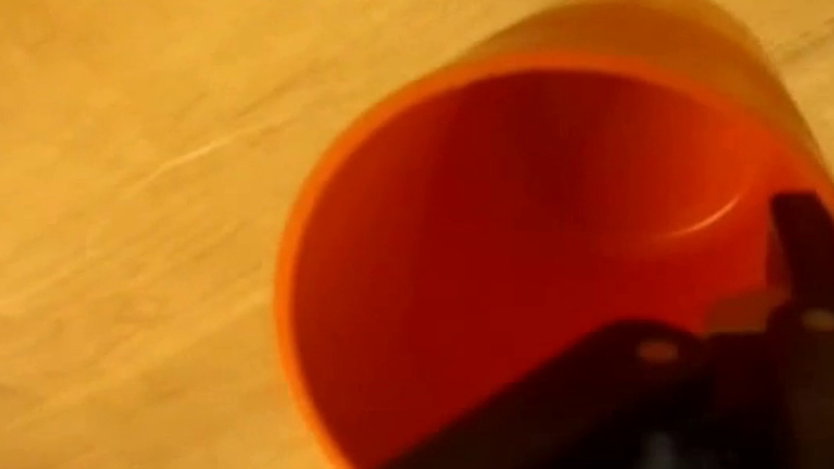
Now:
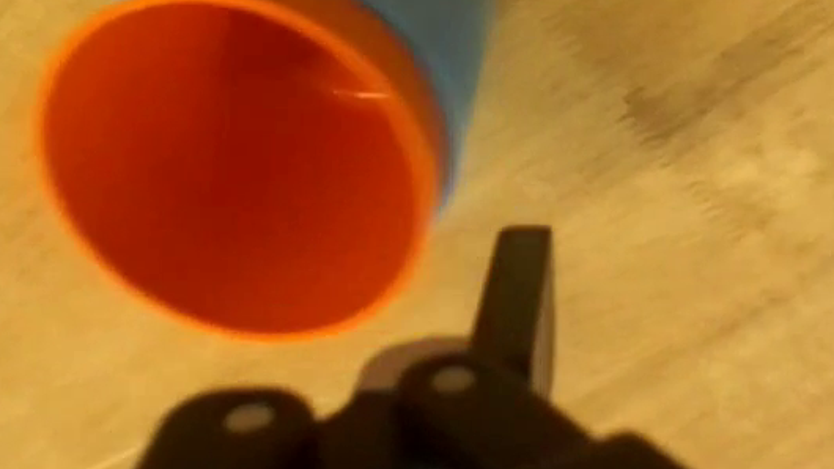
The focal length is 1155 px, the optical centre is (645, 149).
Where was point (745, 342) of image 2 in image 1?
[802, 74]
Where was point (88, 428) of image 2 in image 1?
[172, 119]
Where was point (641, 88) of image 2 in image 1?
out of view
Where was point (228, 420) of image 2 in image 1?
on the gripper
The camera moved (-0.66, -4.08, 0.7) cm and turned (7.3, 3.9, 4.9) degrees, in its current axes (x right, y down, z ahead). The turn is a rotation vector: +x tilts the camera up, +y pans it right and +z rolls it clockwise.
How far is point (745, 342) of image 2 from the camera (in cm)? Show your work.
Match in image 1: (802, 74)
Lens distortion: small
Corrected for the turn = (802, 74) rotated by (-7.3, -3.9, -4.9) degrees = (722, 212)
Parallax in y = 212 − 342 = -130 px
Pixels from centre = 212 − 149 = 63 px
Depth = (focal length × move down − pixels from centre × move ahead) ÷ parallax = (1155 × (-4.08) − 63 × 0.7) ÷ (-130) = (-4712.4 − 44.1) ÷ (-130) = -4756.5 ÷ (-130) = 36.6 cm
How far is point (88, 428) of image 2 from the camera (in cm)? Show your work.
Match in image 1: (172, 119)
Lens distortion: small
Corrected for the turn = (172, 119) rotated by (-7.3, -3.9, -4.9) degrees = (79, 314)
Parallax in y = 314 − 428 = -114 px
Pixels from centre = 314 − 149 = 165 px
Depth = (focal length × move down − pixels from centre × move ahead) ÷ parallax = (1155 × (-4.08) − 165 × 0.7) ÷ (-114) = (-4712.4 − 115.5) ÷ (-114) = -4827.9 ÷ (-114) = 42.3 cm
